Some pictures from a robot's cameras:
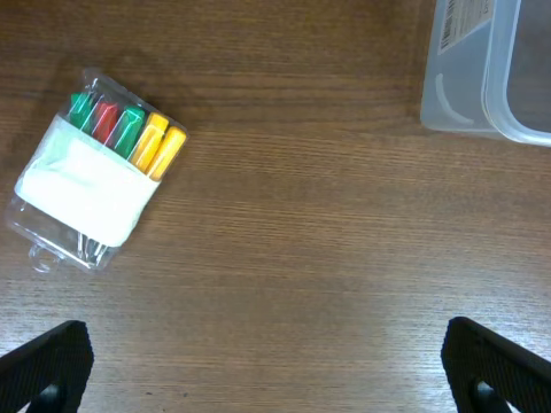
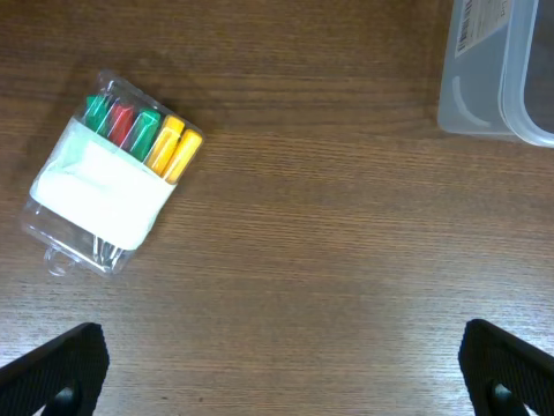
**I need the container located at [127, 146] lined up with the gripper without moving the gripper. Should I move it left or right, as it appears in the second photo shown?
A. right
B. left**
A

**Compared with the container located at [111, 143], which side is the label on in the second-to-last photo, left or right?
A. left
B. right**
B

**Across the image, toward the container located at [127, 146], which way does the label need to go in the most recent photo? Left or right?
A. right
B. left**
B

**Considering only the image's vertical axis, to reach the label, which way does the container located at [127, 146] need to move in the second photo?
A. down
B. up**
B

